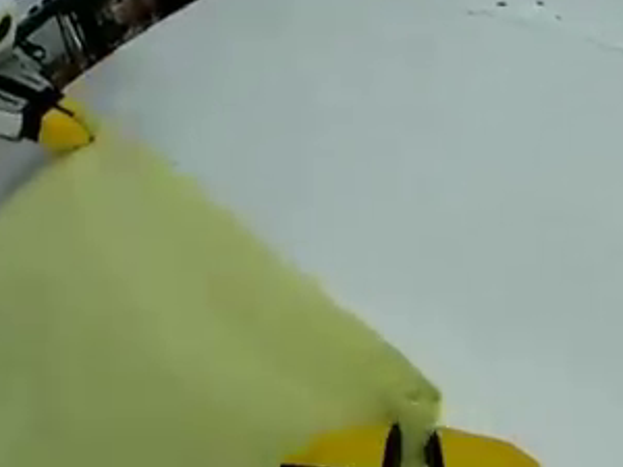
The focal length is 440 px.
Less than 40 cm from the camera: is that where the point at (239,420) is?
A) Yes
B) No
A) Yes
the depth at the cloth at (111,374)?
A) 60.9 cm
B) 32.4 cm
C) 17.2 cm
C) 17.2 cm
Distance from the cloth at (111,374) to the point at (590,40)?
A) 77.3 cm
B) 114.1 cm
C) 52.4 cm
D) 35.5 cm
D) 35.5 cm
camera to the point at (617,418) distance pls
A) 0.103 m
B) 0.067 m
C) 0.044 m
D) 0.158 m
A) 0.103 m
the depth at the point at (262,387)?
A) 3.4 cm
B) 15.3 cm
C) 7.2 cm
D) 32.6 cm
B) 15.3 cm
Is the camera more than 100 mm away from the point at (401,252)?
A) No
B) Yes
B) Yes
